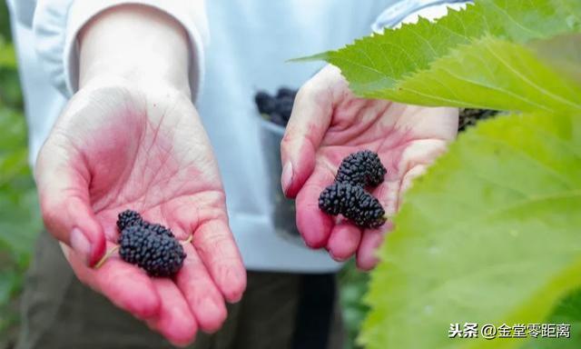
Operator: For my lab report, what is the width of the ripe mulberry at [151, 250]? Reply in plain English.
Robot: Around 2.0 centimetres, I'd say.
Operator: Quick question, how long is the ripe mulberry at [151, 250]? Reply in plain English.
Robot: Looks like 2.9 centimetres.
